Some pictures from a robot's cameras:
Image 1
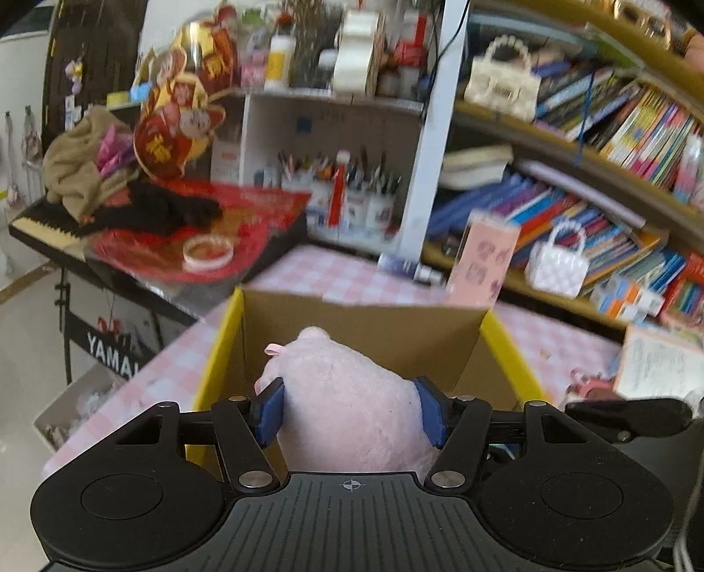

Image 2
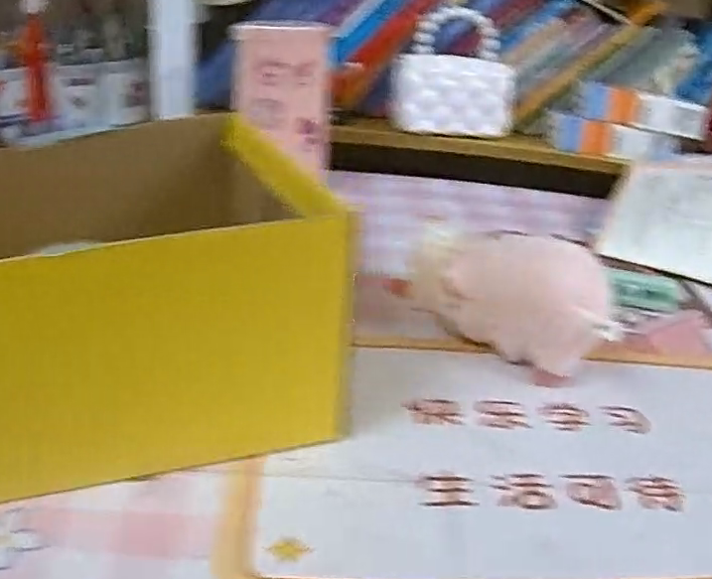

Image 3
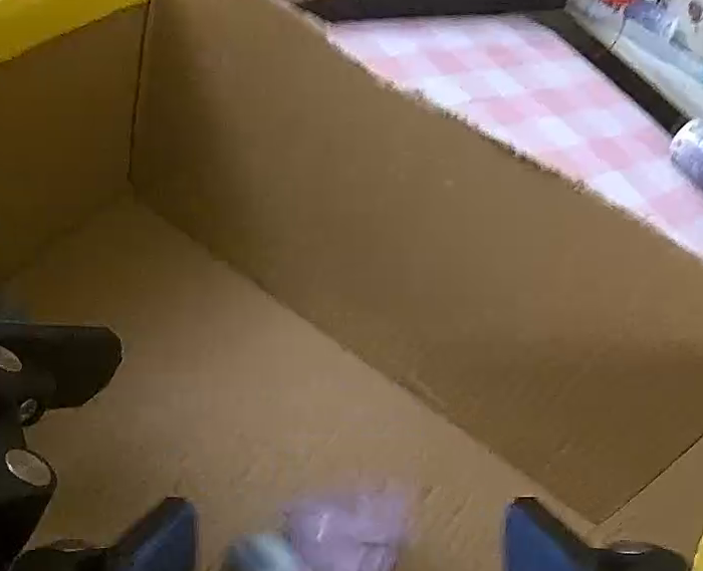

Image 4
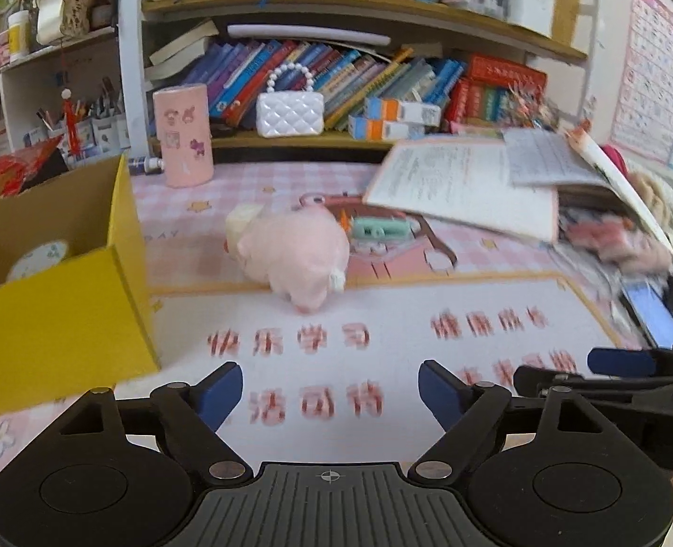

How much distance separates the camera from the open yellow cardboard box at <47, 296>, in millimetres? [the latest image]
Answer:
Roughly 167 millimetres.
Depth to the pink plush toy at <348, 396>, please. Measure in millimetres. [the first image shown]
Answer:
The pink plush toy at <348, 396> sits about 124 millimetres away.
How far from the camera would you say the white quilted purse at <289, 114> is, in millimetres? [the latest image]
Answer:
Approximately 606 millimetres.
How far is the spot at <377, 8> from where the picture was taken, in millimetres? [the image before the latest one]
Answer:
Depth: 464 millimetres.
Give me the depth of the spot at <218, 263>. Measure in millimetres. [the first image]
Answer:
Close to 463 millimetres.
